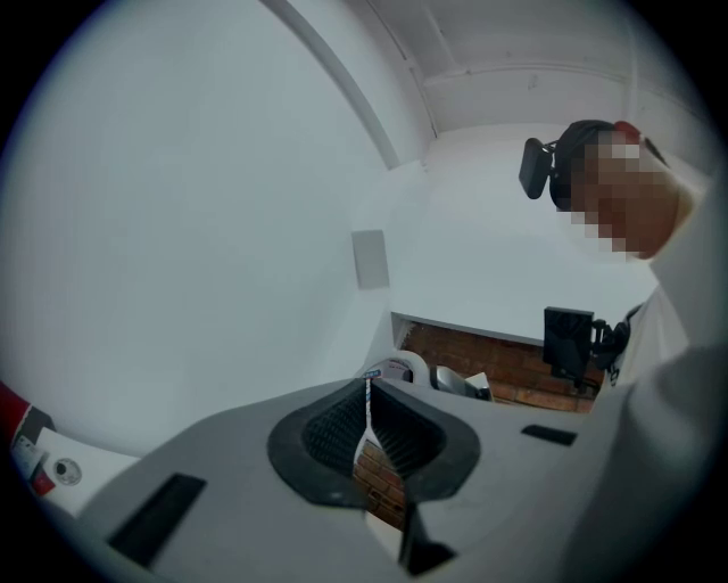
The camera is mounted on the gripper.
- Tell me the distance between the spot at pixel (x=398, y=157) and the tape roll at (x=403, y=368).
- It comes to 99.6 centimetres.
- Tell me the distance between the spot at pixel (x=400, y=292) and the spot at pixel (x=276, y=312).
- It comes to 45.2 centimetres.
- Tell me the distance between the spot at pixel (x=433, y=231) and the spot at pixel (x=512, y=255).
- It comes to 33.6 centimetres.
